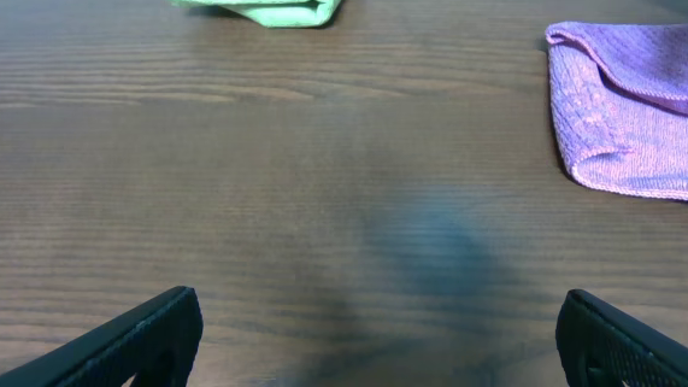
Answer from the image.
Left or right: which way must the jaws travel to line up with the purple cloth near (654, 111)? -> right
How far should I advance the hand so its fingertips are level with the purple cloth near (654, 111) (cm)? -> 21.0
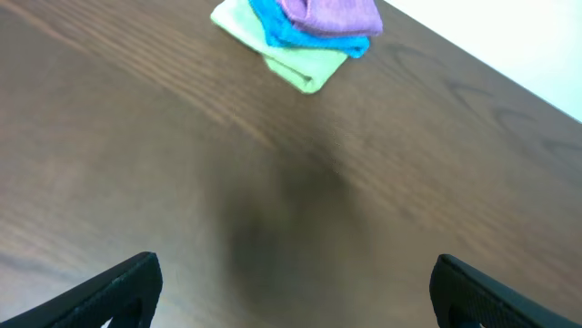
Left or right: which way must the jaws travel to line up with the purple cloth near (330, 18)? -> right
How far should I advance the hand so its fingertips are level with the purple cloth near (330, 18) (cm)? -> 29.4
